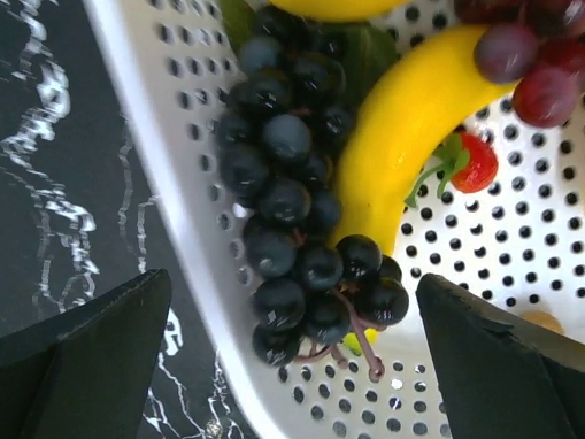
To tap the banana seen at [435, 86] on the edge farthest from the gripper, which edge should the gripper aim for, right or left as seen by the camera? right
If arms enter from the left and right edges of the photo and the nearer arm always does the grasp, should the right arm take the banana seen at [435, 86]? yes
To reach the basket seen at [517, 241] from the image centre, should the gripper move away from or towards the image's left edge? away from
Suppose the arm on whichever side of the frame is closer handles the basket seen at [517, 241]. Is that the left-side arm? no
